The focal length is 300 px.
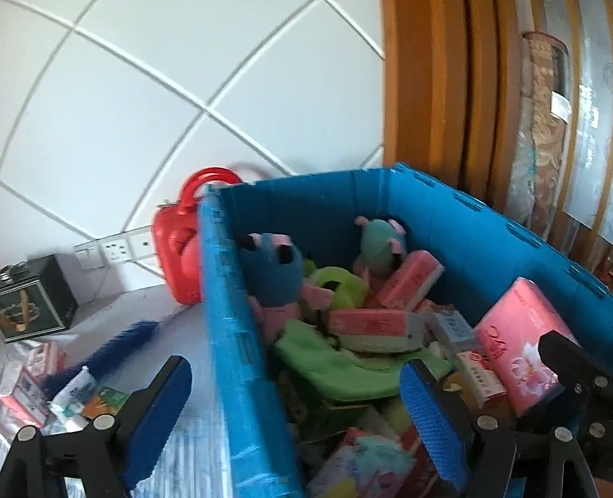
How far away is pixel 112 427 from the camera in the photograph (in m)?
0.06

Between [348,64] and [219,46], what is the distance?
0.31 meters

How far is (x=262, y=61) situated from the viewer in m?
0.58

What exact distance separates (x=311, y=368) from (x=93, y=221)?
2.168 ft

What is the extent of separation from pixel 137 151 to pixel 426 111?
0.69 m

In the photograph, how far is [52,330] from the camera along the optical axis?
21.74 inches

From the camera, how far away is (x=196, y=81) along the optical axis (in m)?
0.56

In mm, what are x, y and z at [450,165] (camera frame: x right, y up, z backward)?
(371, 221, -690)

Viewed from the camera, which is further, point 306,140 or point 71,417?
point 306,140

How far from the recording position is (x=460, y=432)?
0.07m

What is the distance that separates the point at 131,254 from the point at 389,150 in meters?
0.70

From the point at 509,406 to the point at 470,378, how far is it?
0.05 metres

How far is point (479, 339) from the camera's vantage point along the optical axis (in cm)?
26.1

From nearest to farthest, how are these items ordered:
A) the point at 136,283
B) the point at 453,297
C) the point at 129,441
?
the point at 129,441, the point at 453,297, the point at 136,283

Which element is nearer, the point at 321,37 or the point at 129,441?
the point at 129,441

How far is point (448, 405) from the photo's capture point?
0.08 metres

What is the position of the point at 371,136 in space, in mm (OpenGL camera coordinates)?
(172, 299, -743)

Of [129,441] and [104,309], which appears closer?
[129,441]

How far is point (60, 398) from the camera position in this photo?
0.35 meters

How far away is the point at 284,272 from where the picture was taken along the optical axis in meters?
0.38

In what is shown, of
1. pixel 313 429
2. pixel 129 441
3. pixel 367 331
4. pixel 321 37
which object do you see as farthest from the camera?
pixel 321 37

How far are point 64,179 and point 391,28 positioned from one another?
0.83 meters

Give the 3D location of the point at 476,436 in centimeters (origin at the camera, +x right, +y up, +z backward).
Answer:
(5.0, -5.2, -6.3)
